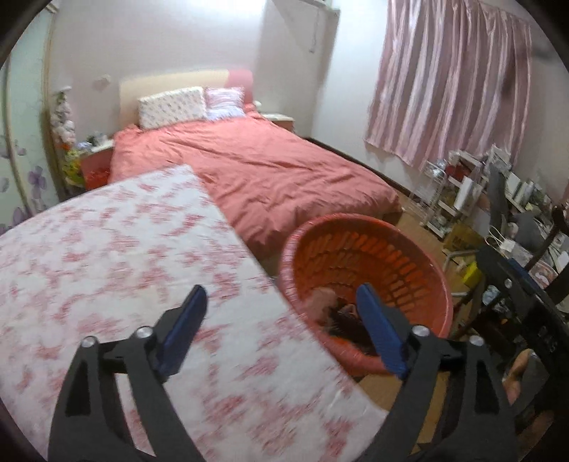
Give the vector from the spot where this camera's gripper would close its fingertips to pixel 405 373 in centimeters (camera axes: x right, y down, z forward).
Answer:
(4.1, 1.2, -7.8)

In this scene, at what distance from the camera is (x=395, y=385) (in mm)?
698

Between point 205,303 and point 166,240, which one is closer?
point 205,303

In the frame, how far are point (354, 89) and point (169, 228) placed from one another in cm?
284.5

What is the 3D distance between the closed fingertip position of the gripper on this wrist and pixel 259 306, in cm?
9.5

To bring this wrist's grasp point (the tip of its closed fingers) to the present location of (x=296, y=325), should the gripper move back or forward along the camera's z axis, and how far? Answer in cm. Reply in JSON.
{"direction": "forward", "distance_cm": 7.0}

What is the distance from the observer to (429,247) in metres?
1.489

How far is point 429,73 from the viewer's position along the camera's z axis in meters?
1.368

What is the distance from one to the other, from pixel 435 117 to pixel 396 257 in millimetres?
2097

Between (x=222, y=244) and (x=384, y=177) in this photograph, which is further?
(x=384, y=177)

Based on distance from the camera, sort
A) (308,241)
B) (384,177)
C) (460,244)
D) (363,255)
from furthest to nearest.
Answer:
(384,177) > (460,244) > (363,255) > (308,241)

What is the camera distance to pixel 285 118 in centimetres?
235.1

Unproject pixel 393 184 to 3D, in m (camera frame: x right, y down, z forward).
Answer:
(1.266, -0.549, 2.283)

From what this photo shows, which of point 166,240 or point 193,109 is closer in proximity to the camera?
point 166,240

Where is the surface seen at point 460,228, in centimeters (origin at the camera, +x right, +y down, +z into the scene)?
(138.5, -3.1, 131.5)

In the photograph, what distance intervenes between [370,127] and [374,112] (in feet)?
0.624

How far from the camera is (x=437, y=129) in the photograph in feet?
5.120

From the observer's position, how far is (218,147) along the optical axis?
1280 mm

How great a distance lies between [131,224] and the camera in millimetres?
278

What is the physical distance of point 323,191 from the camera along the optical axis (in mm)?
916

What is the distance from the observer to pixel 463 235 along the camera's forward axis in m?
1.304

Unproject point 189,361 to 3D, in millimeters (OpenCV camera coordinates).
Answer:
(-83, 114, 155)

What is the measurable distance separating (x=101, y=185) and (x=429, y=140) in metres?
3.087

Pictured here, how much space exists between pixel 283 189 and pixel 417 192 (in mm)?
1825

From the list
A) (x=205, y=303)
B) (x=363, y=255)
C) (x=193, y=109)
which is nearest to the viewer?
(x=205, y=303)

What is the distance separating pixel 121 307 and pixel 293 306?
0.191 metres

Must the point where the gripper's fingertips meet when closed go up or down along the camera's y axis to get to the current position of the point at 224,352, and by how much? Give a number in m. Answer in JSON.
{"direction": "down", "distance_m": 0.072}
